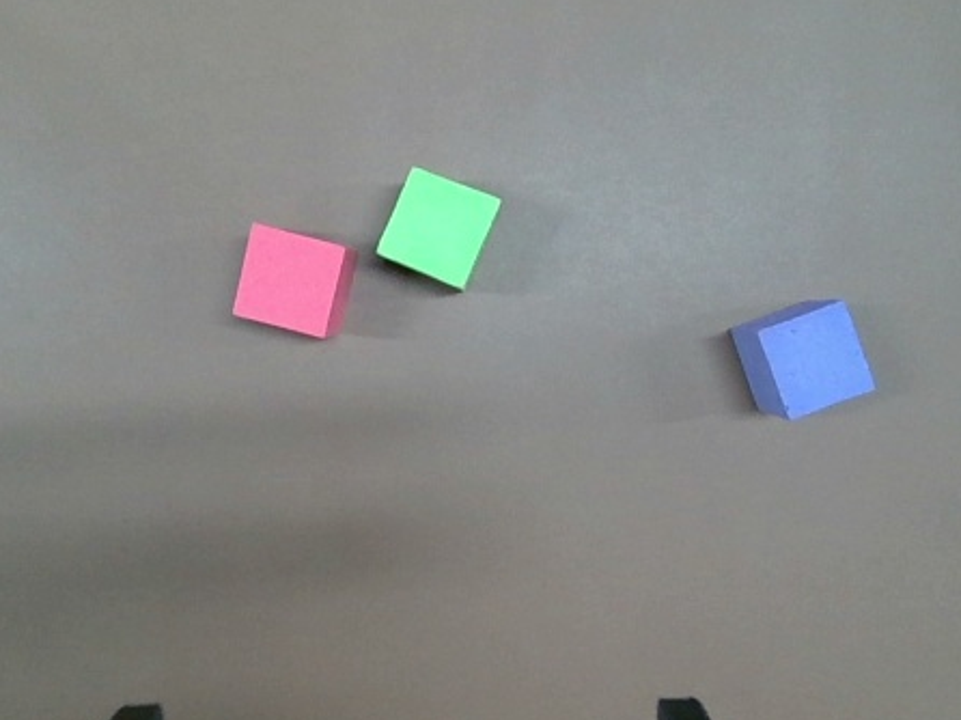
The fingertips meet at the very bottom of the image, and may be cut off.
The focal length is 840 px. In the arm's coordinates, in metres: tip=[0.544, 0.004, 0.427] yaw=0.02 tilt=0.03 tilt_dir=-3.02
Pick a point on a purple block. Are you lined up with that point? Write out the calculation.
Purple block: pixel (802, 356)
Going straight down, the gripper lands at: (469, 420)
Error right in the image ≈ 0.213 m
Error up in the image ≈ 0.045 m
Image right, in the arm's axes = (cos(yaw), sin(yaw)) = (cos(0.02), sin(0.02)) = (1.000, 0.020)
Image up, in the arm's axes = (-sin(yaw), cos(yaw)) = (-0.020, 1.000)
Move = error right * image right + error up * image up = 0.213 * (1.000, 0.020) + 0.045 * (-0.020, 1.000) = (0.212, 0.049) m
Goal = tip + move = (0.544, 0.004) + (0.212, 0.049) = (0.756, 0.053) m
Length of the move = sqrt(0.212^2 + 0.049^2) = 0.218 m
Lined up (within 0.02 m)? 0.218 >= 0.02, so no
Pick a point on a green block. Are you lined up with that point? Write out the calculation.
Green block: pixel (438, 223)
Going straight down, the gripper lands at: (469, 420)
Error right in the image ≈ -0.015 m
Error up in the image ≈ 0.131 m
Image right, in the arm's axes = (cos(yaw), sin(yaw)) = (cos(0.02), sin(0.02)) = (1.000, 0.020)
Image up, in the arm's axes = (-sin(yaw), cos(yaw)) = (-0.020, 1.000)
Move = error right * image right + error up * image up = -0.015 * (1.000, 0.020) + 0.131 * (-0.020, 1.000) = (-0.018, 0.131) m
Goal = tip + move = (0.544, 0.004) + (-0.018, 0.131) = (0.526, 0.135) m
Length of the move = sqrt((-0.018)^2 + 0.131^2) = 0.132 m
Lined up (within 0.02 m)? 0.132 >= 0.02, so no
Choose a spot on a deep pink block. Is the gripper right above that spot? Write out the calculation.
Deep pink block: pixel (296, 277)
Going straight down, the gripper lands at: (469, 420)
Error right in the image ≈ -0.105 m
Error up in the image ≈ 0.099 m
Image right, in the arm's axes = (cos(yaw), sin(yaw)) = (cos(0.02), sin(0.02)) = (1.000, 0.020)
Image up, in the arm's axes = (-sin(yaw), cos(yaw)) = (-0.020, 1.000)
Move = error right * image right + error up * image up = -0.105 * (1.000, 0.020) + 0.099 * (-0.020, 1.000) = (-0.107, 0.097) m
Goal = tip + move = (0.544, 0.004) + (-0.107, 0.097) = (0.437, 0.101) m
Length of the move = sqrt((-0.107)^2 + 0.097^2) = 0.144 m
Lined up (within 0.02 m)? 0.144 >= 0.02, so no
